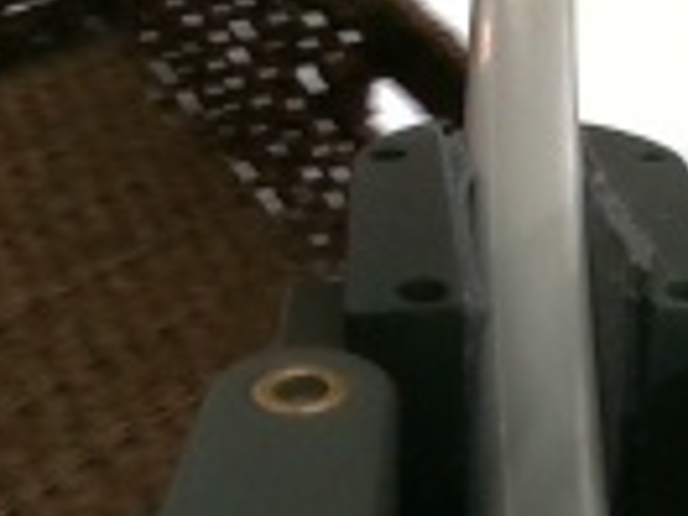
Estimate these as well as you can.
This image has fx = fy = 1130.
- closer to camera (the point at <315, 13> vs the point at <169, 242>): the point at <315, 13>
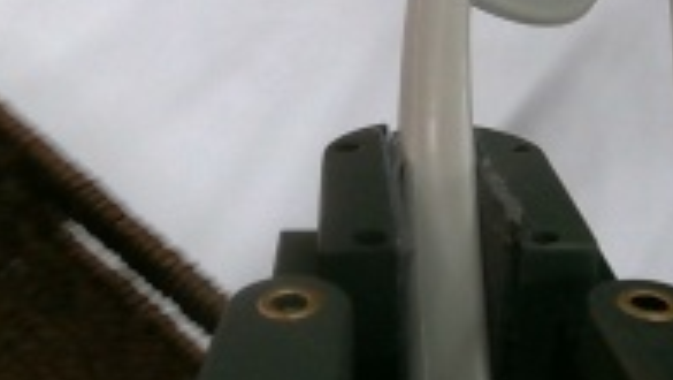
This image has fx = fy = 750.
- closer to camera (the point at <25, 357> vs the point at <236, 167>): the point at <25, 357>
